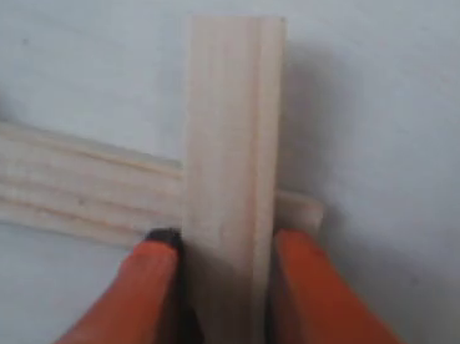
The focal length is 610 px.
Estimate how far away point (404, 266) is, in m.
0.138
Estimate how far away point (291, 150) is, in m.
0.131
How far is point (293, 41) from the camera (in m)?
0.130
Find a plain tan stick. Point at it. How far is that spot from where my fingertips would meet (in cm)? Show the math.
Where the fingertips would meet: at (228, 275), depth ≈ 12.0 cm
Plain tan stick: at (234, 51), depth ≈ 10.0 cm
Ahead = object depth − fingertip depth = 10.0 − 12.0 = -2.0 cm
Right of the fingertips ≈ 0.1 cm
Down from the fingertips ≈ -4.2 cm
Straight-line distance = √(ahead² + right² + down²) = √((-2.0)² + 0.1² + (-4.2)²) = 4.7 cm
